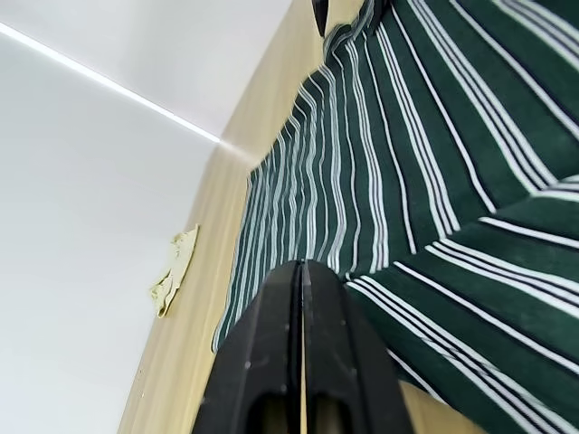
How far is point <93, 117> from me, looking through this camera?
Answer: Roughly 79.0 cm
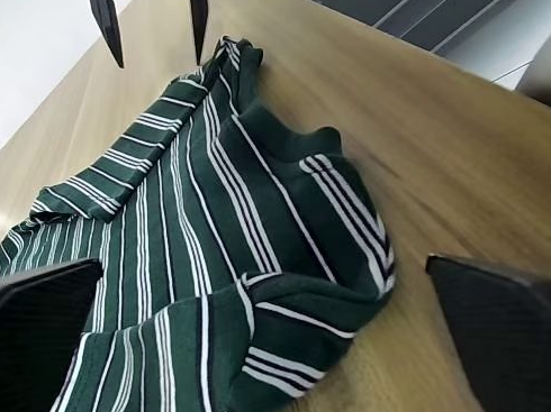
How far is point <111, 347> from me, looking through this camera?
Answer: Roughly 16.7 cm
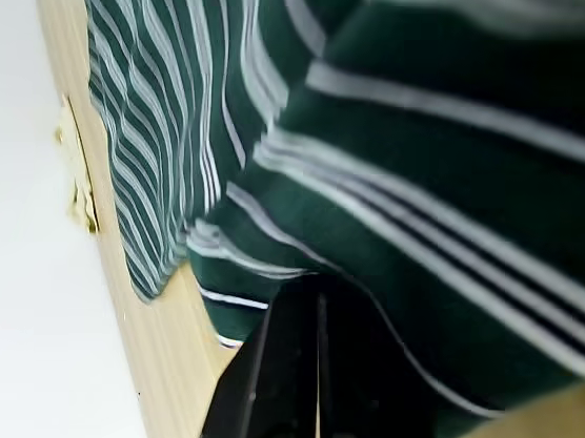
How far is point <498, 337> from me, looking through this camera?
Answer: Roughly 6.0 cm
